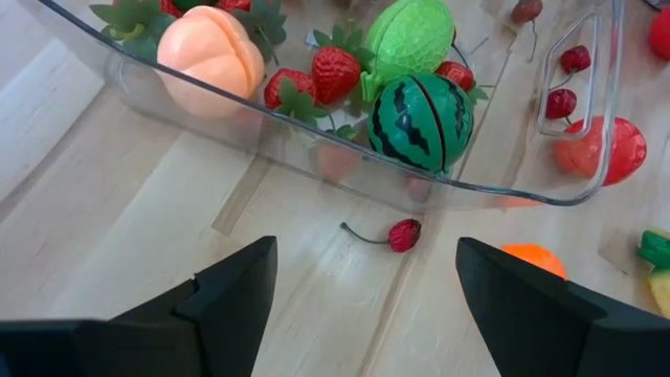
less depth (the small cherry at <403, 235> vs the toy watermelon at <420, 122>): the toy watermelon
less depth (the green fruit at <410, 34> vs the point at <556, 248>): the green fruit at <410, 34>
less depth (the point at <507, 34> vs the point at <421, 113>): the point at <421, 113>
less depth (the point at <27, 229> vs the point at <608, 239>): the point at <27, 229>
less depth (the point at <498, 272> vs the point at <462, 79>): the point at <498, 272>
distance the green fruit at <410, 34> to the small cherry at <403, 235>: 12.4 centimeters
measured distance the toy watermelon at <420, 122> to the point at <462, 79>: 7.3 centimeters
